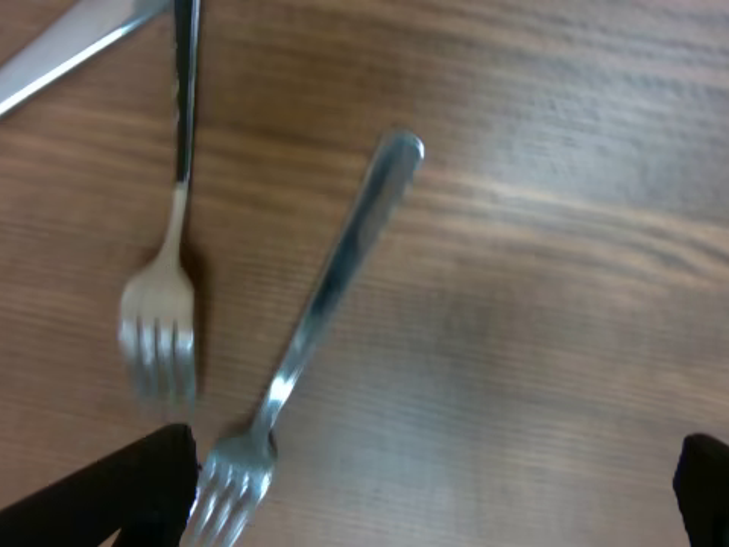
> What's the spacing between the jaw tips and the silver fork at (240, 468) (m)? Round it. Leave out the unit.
0.12
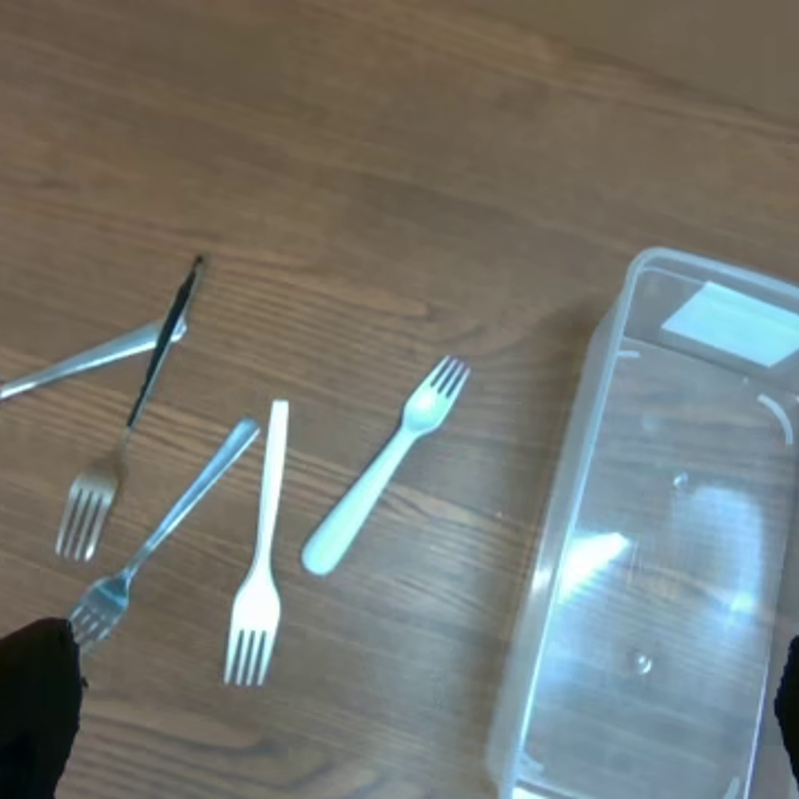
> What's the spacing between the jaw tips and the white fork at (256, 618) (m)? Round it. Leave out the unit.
0.35
